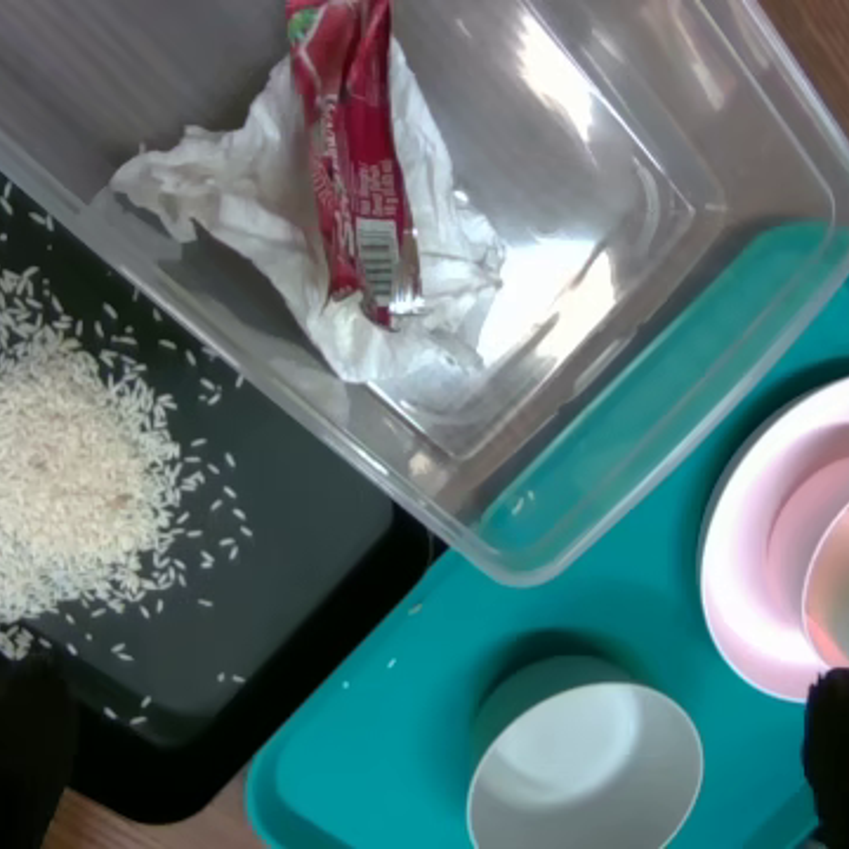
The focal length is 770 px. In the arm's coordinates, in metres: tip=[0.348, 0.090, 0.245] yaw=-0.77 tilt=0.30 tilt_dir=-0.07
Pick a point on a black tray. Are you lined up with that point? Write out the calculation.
Black tray: at (149, 774)
Going straight down, the gripper lands at: (315, 371)
Error right in the image ≈ -0.082 m
Error up in the image ≈ -0.193 m
Image right, in the arm's axes = (cos(yaw), sin(yaw)) = (cos(-0.77), sin(-0.77)) = (0.718, -0.696)
Image up, in the arm's axes = (-sin(yaw), cos(yaw)) = (0.696, 0.718)
Move = error right * image right + error up * image up = -0.082 * (0.718, -0.696) + (-0.193) * (0.696, 0.718) = (-0.193, -0.082) m
Target = tip + move = (0.348, 0.090) + (-0.193, -0.082) = (0.155, 0.008) m
Distance to move = sqrt((-0.193)^2 + (-0.082)^2) = 0.210 m
Lined up (within 0.02 m)? 0.210 >= 0.02, so no
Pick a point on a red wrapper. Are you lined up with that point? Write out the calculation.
Red wrapper: at (343, 71)
Going straight down, the gripper lands at: (315, 371)
Error right in the image ≈ 0.013 m
Error up in the image ≈ 0.107 m
Image right, in the arm's axes = (cos(yaw), sin(yaw)) = (cos(-0.77), sin(-0.77)) = (0.718, -0.696)
Image up, in the arm's axes = (-sin(yaw), cos(yaw)) = (0.696, 0.718)
Move = error right * image right + error up * image up = 0.013 * (0.718, -0.696) + 0.107 * (0.696, 0.718) = (0.084, 0.068) m
Target = tip + move = (0.348, 0.090) + (0.084, 0.068) = (0.432, 0.158) m
Distance to move = sqrt(0.084^2 + 0.068^2) = 0.108 m
Lined up (within 0.02 m)? 0.108 >= 0.02, so no
